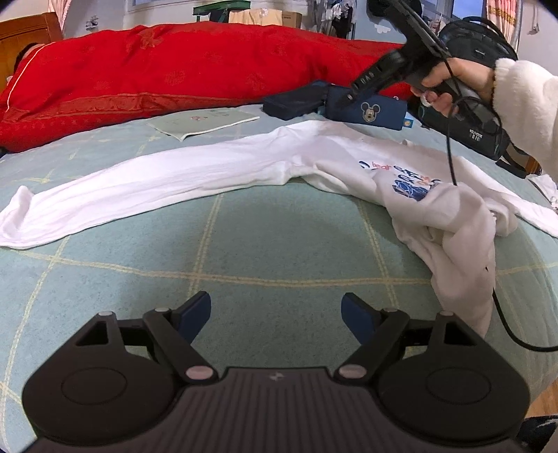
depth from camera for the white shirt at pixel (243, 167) Depth: 12.9 inches.
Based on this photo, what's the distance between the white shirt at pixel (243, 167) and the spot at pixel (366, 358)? They're about 11.7 inches apart.
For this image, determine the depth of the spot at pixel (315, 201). Depth: 11.2 inches.
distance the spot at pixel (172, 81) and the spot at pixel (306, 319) Looks like 22.1 inches.
